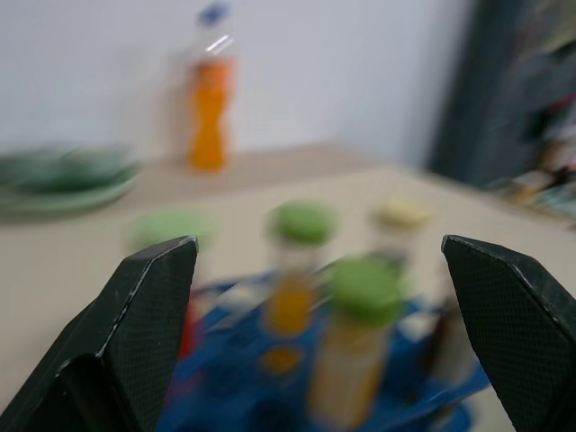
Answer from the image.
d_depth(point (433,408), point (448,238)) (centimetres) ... 9.4
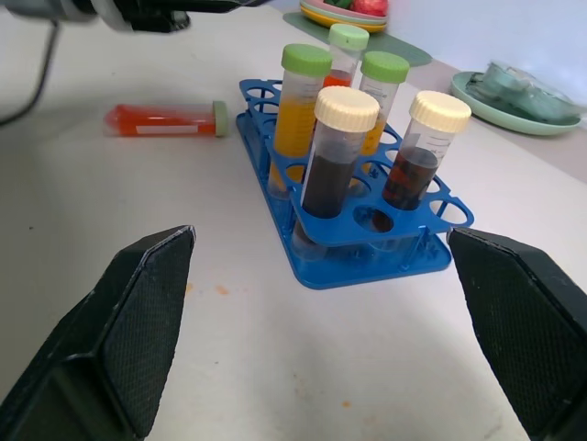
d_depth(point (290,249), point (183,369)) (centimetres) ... 7.2
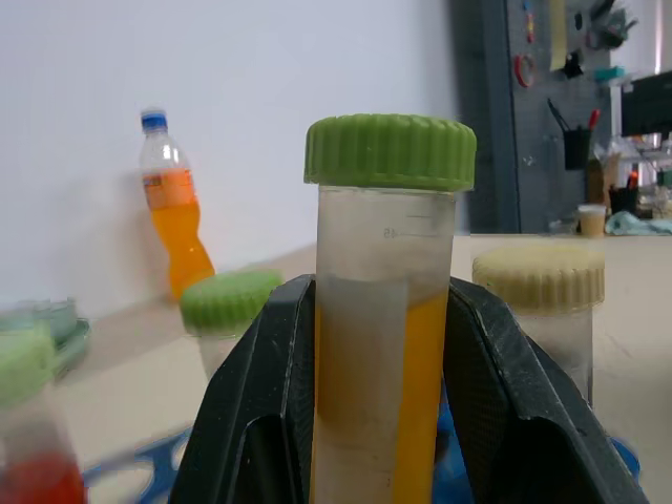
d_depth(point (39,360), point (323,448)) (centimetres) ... 2.4
